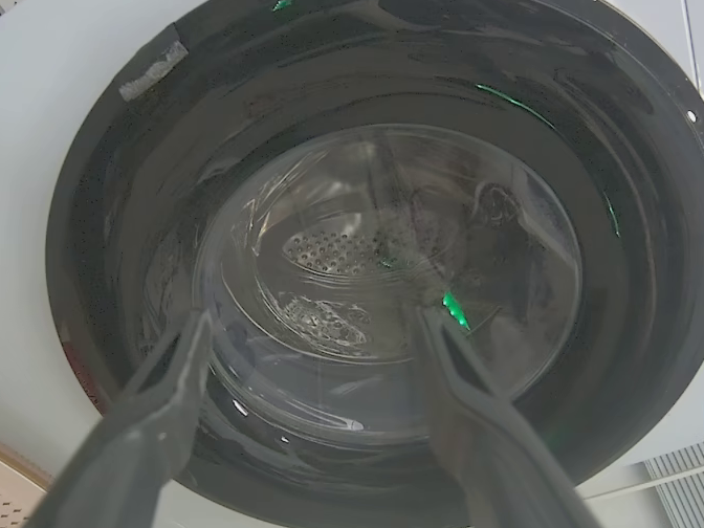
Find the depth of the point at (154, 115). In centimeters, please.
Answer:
31.6cm.
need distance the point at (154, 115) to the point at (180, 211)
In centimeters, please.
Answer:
7.1cm.
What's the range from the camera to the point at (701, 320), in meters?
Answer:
0.388m.
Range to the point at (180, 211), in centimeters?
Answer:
36.2cm.
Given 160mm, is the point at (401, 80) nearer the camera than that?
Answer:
Nope.
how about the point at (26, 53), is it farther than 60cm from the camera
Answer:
Nope.
